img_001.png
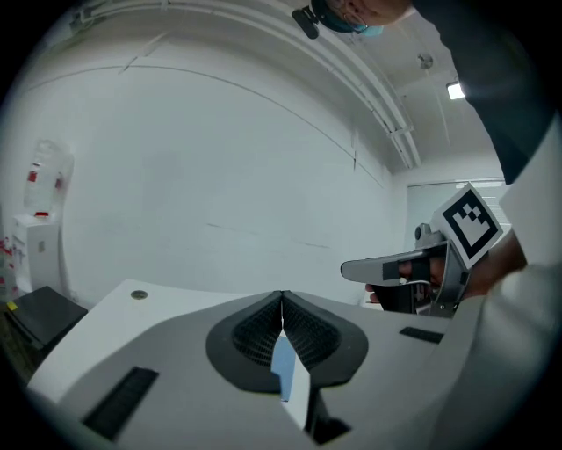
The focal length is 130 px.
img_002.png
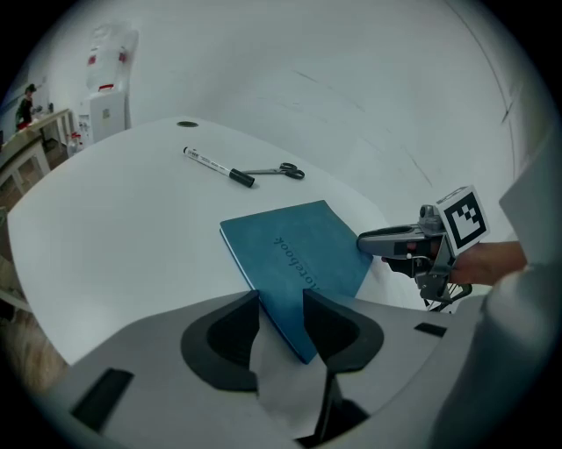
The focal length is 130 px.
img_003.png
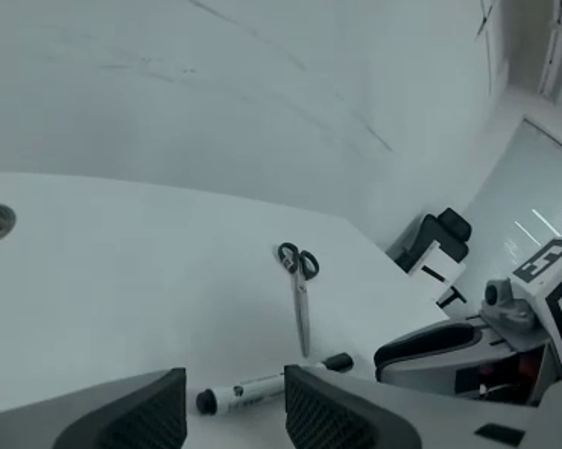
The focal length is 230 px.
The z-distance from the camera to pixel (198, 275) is 0.2 metres.
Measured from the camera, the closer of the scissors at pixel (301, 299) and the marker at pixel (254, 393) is the marker.
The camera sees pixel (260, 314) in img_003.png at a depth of 0.2 metres.
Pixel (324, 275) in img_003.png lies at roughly 0.3 metres from the camera.
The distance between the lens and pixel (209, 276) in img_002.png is 0.1 metres.
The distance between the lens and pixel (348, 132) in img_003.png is 0.8 metres.
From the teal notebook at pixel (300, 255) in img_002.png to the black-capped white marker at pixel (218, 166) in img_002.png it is 0.2 metres.
